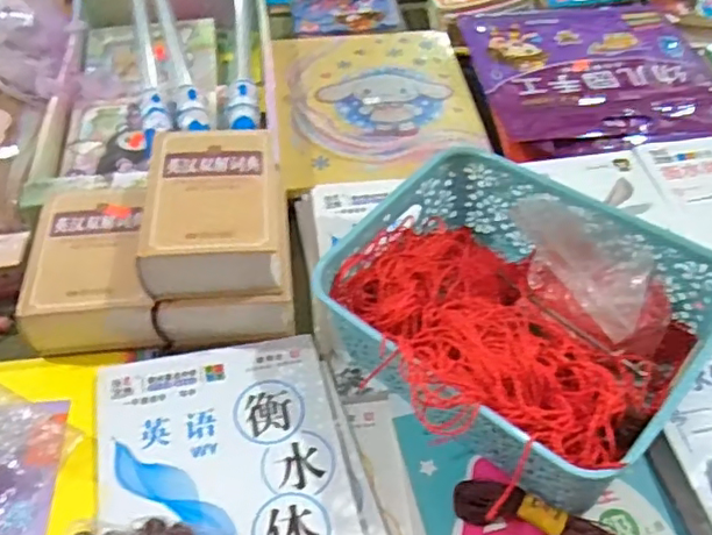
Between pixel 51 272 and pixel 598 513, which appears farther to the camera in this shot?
pixel 51 272

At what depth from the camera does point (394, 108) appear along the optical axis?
82.6 cm

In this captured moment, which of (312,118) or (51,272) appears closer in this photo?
(51,272)

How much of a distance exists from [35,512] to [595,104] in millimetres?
711

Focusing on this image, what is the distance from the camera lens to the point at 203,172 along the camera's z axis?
574mm

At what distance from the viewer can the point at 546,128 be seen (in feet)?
2.556

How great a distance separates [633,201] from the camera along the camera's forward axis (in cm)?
70.9

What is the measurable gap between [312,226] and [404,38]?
371 mm

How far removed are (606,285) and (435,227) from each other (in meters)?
0.172

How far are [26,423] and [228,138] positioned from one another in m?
0.287

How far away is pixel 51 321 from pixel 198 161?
181 millimetres

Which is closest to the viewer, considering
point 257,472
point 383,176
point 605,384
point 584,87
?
point 605,384

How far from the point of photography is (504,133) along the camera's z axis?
2.610ft

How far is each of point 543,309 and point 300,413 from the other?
0.217 m

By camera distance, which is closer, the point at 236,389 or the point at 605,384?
the point at 605,384

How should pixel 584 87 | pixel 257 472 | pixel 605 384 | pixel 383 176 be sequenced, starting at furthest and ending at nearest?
pixel 584 87 > pixel 383 176 > pixel 257 472 > pixel 605 384

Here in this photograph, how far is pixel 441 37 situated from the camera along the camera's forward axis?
922 millimetres

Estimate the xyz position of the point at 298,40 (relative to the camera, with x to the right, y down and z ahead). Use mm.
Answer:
(-77, -304, 896)

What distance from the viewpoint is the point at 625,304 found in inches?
20.37

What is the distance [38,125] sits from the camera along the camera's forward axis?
0.734m

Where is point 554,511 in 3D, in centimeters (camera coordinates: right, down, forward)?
(14.2, 17.5, 48.1)

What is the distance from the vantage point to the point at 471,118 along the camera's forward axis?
0.809 metres

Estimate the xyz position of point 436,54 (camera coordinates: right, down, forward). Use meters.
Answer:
(0.108, -0.286, 0.897)
